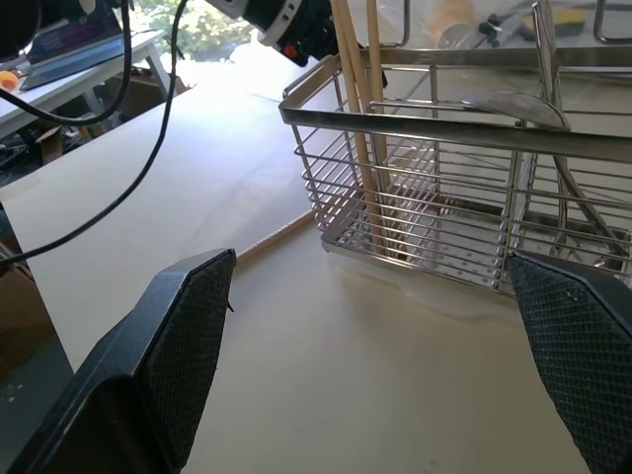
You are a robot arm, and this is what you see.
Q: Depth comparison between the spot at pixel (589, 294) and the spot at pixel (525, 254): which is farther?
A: the spot at pixel (525, 254)
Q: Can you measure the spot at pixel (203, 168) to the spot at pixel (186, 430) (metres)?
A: 0.466 m
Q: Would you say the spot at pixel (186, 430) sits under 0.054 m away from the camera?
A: no
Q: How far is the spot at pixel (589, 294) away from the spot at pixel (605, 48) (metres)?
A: 0.190 m
